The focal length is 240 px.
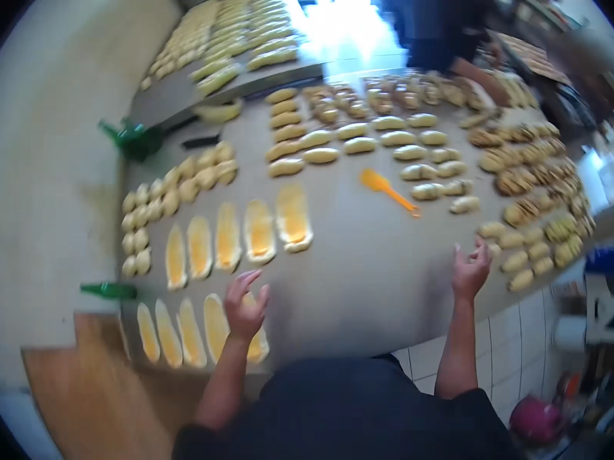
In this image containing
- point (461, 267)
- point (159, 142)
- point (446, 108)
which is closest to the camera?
point (461, 267)

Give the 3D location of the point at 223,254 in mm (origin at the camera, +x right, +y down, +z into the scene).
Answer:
(-230, 68, 618)

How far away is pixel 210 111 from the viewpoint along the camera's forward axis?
2.422ft

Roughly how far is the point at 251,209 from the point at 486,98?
36.05 inches

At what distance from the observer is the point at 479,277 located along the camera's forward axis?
37.3 cm

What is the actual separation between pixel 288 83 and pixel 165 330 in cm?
93.2

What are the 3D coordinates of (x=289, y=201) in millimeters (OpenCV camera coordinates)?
(-49, -77, 635)

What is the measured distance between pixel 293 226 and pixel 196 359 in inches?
19.11

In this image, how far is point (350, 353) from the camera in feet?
1.824

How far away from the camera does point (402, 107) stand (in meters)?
0.629

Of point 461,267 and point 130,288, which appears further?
point 130,288

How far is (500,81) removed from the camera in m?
0.559

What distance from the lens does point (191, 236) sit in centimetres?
66.5

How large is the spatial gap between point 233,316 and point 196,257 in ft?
1.000

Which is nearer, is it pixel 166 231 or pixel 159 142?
pixel 166 231

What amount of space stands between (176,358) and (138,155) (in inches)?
31.68

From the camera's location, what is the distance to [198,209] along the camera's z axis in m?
0.691

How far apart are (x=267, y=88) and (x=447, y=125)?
2.056ft

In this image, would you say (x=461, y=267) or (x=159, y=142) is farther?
(x=159, y=142)

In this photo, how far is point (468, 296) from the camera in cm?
37.0

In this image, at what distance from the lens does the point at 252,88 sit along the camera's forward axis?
0.733m

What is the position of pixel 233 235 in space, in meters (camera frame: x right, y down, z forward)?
(-0.203, 0.014, 0.632)

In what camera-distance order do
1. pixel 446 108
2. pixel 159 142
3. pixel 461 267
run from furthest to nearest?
pixel 159 142
pixel 446 108
pixel 461 267
